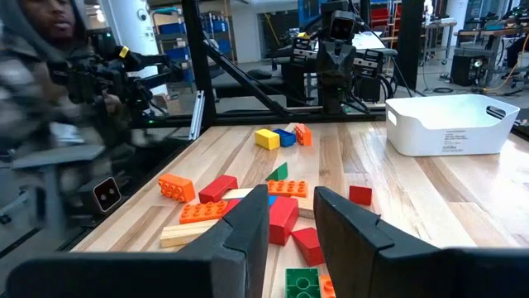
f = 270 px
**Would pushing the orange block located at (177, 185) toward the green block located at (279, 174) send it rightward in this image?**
Yes.

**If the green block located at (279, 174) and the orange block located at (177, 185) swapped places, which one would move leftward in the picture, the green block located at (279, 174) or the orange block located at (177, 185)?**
The green block.

